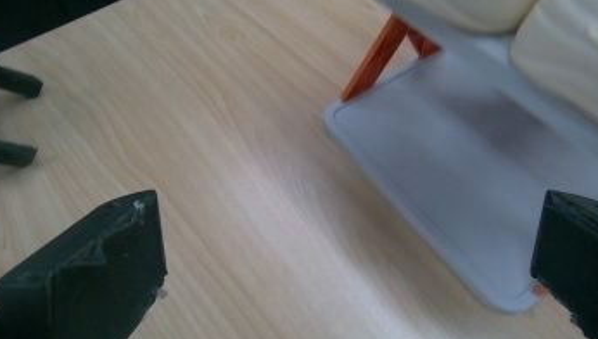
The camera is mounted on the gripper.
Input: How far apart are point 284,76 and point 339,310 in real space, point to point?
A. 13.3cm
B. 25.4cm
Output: B. 25.4cm
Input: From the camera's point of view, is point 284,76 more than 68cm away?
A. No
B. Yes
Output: A. No
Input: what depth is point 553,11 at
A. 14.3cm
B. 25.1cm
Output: A. 14.3cm
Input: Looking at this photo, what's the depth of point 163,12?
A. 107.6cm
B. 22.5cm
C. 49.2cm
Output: C. 49.2cm
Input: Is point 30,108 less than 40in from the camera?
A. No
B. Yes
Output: B. Yes
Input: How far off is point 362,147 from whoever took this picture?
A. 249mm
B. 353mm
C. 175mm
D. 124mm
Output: B. 353mm
